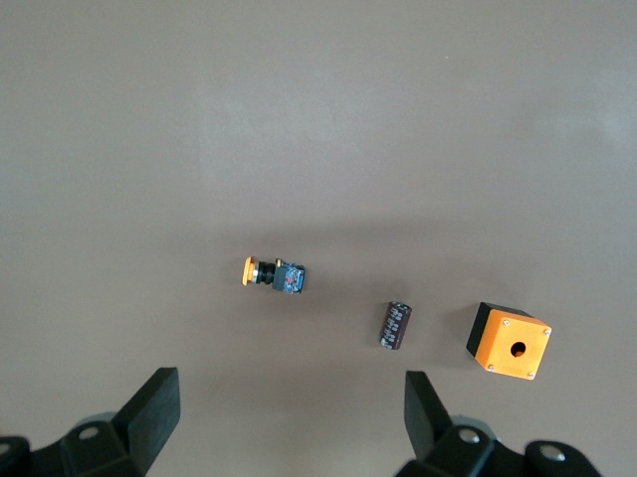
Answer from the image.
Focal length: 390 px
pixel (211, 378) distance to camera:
55.8 cm
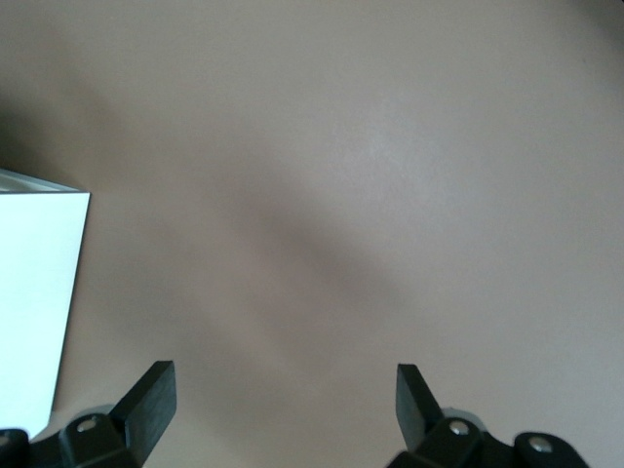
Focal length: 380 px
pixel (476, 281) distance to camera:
46.5 cm
